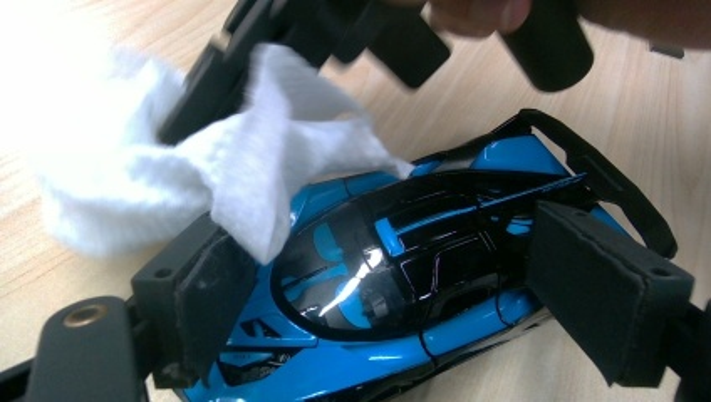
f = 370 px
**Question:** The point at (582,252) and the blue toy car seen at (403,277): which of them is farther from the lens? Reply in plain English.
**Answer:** The blue toy car seen at (403,277) is further away.

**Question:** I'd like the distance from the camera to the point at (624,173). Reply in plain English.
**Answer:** 17.6 centimetres from the camera.

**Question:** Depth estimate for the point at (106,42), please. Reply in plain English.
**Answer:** 19.2 centimetres from the camera.

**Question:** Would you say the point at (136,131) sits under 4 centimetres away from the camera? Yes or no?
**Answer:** No.

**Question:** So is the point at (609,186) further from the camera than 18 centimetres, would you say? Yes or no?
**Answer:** No.

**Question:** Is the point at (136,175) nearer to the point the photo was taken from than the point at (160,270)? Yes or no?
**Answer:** No.

